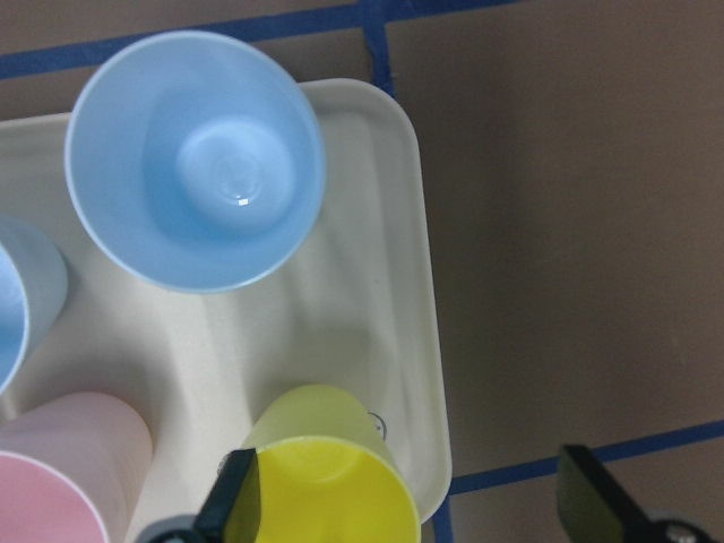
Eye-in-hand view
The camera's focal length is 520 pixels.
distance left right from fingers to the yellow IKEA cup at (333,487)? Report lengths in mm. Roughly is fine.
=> 28 mm left
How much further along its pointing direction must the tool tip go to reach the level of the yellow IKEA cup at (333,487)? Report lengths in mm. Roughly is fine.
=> 86 mm
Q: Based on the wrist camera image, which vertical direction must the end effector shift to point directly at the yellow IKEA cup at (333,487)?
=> down
